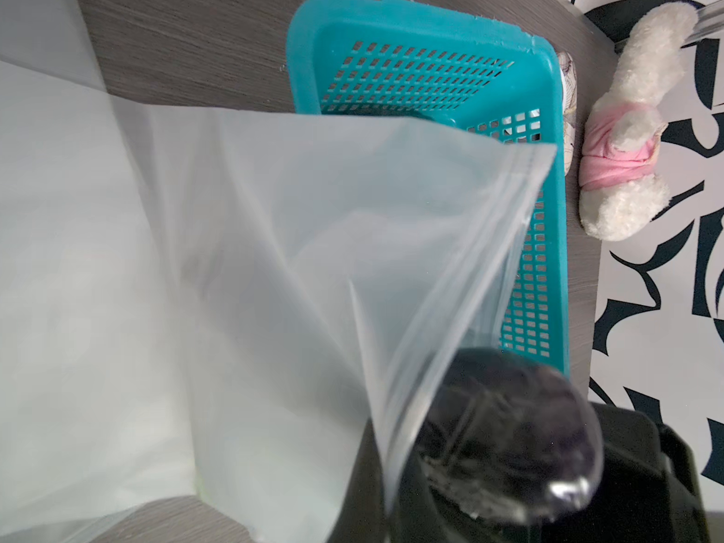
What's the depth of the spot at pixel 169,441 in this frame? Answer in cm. ~23.5 centimeters
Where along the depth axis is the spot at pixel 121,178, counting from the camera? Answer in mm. ~203 millimeters
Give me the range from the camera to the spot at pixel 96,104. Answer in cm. ~19.3 centimeters
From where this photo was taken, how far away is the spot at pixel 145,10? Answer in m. ~0.200 meters
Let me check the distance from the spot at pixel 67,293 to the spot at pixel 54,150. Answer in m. ~0.077 meters
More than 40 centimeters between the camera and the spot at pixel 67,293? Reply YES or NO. NO
